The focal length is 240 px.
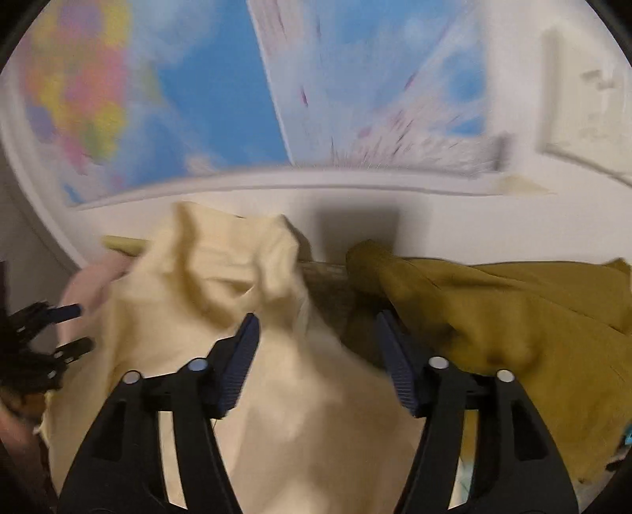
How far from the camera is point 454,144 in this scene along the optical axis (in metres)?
0.12

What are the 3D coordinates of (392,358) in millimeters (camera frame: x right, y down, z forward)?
(29, 40, 88)

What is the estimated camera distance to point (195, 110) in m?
0.14

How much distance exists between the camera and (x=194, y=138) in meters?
0.16

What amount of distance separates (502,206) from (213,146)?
0.21 meters

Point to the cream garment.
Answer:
[221,284]

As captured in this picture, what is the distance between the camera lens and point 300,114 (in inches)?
5.09

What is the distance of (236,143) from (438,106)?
0.14 m

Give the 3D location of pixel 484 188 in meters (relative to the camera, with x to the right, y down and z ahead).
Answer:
(0.107, -0.044, 0.126)

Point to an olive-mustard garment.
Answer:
[513, 316]

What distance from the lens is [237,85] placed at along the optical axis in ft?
0.40

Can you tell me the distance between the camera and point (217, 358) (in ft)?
0.25

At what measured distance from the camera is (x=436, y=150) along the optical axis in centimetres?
12.2

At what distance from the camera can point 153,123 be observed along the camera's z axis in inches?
6.20

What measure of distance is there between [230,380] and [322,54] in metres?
0.15

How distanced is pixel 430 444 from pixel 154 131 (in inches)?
10.55

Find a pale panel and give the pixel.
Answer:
(584,110)

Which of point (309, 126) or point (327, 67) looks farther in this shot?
point (309, 126)

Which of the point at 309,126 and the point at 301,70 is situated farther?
the point at 309,126

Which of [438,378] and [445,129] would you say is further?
[445,129]
